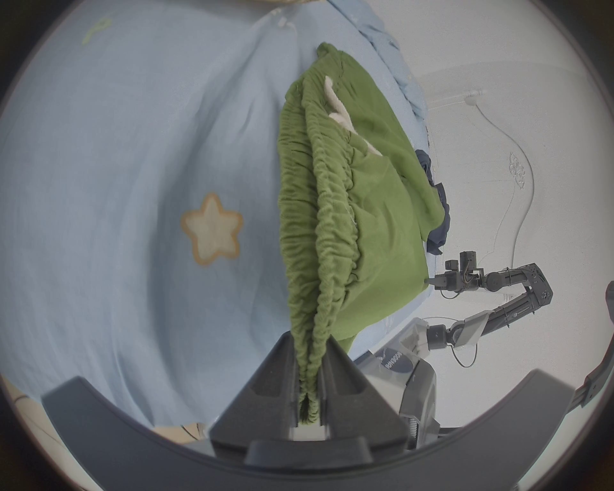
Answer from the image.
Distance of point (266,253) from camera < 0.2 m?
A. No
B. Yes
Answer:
B
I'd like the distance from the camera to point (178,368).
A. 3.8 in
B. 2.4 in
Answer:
B
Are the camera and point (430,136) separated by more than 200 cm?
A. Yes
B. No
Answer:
B
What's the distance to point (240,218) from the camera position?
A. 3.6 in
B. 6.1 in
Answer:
A
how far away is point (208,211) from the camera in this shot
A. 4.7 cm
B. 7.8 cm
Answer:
B
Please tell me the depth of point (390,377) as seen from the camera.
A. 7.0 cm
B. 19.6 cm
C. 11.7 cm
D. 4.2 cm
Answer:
B
